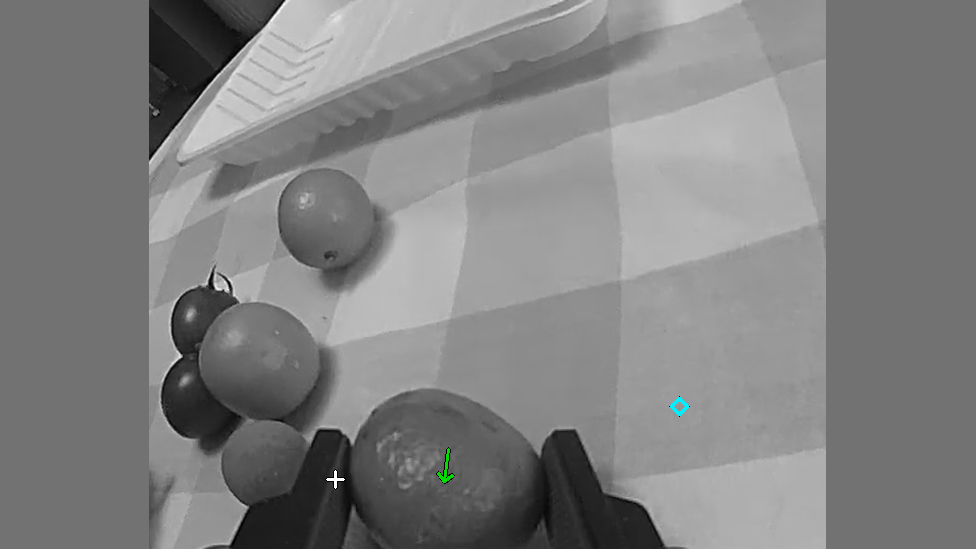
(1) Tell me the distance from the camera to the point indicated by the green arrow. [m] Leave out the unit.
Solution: 0.099
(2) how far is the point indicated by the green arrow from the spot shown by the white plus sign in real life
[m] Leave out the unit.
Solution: 0.018
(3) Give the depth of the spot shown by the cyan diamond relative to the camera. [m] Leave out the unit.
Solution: 0.127
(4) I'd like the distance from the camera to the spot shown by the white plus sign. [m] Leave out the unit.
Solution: 0.099
